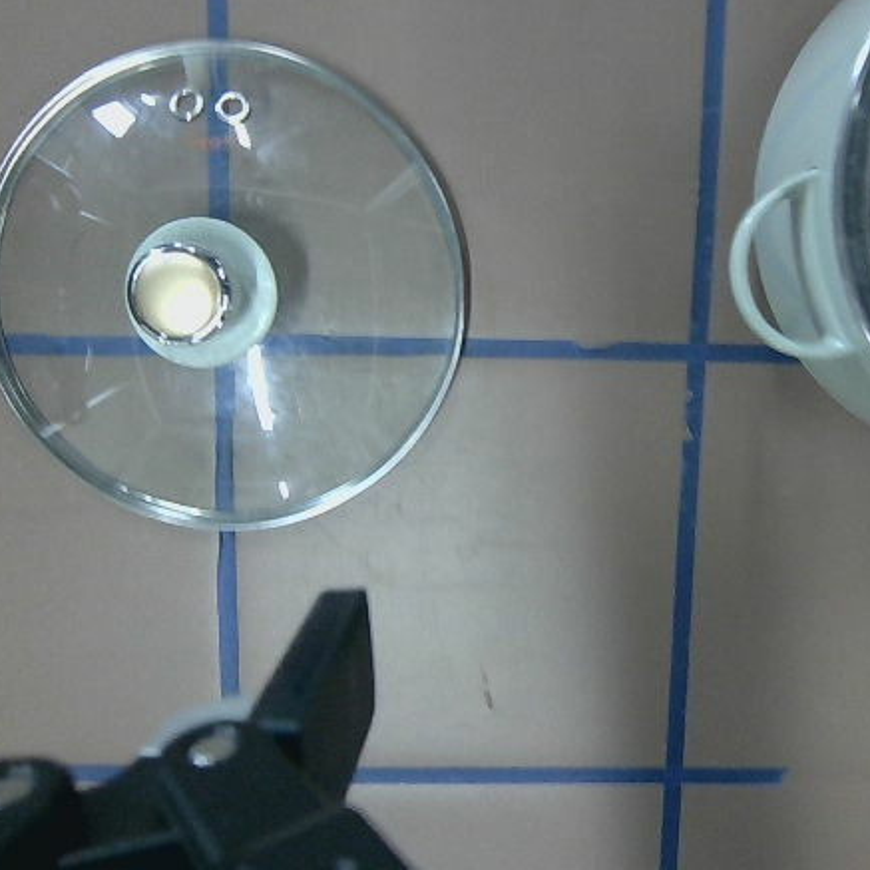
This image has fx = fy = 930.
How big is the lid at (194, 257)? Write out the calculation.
Real size ≈ 23.8 cm
Edges: (45, 108), (397, 459)
Size in pixels = √((397 - 45)² + (459 - 108)²) = 497 px
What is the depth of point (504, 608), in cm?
49.2
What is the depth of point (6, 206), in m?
0.45
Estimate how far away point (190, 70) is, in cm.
44.5
